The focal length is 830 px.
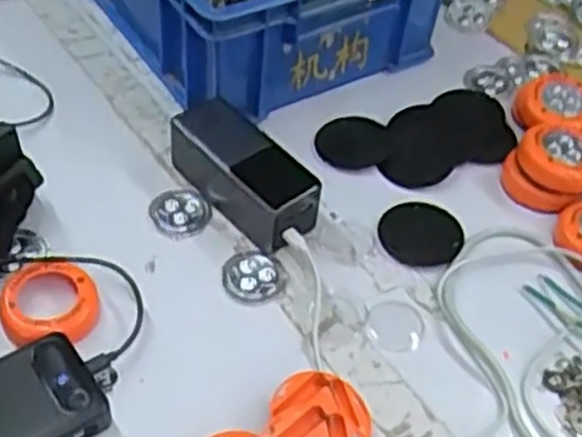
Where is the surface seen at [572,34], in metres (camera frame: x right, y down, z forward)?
(0.298, -0.194, 0.878)

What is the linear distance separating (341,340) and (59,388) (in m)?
0.196

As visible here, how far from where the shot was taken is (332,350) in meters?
0.584

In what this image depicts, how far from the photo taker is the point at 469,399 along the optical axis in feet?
1.836

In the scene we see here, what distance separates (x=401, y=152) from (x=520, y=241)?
0.430 ft

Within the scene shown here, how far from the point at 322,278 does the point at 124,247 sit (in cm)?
15.6

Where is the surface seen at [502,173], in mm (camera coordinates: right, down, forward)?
(183, -39, 717)

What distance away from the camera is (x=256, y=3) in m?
0.652

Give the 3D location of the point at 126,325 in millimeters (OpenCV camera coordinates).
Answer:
(-113, 74, 570)

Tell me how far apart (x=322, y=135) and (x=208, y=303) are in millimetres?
212

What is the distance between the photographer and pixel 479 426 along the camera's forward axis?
0.545 metres

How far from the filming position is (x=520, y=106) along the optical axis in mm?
746

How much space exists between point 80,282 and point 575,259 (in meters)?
0.382

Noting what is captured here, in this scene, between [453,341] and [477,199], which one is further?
[477,199]

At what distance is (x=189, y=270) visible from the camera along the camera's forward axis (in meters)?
0.626

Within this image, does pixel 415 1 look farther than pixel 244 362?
Yes

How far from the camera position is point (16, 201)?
61.7 cm

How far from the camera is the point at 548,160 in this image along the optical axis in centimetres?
68.0

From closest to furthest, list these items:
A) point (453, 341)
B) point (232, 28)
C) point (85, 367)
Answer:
1. point (85, 367)
2. point (453, 341)
3. point (232, 28)

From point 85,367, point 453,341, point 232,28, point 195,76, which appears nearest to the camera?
point 85,367

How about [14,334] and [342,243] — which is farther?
[342,243]

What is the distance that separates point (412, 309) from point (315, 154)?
7.08 inches

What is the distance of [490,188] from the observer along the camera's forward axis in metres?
0.709
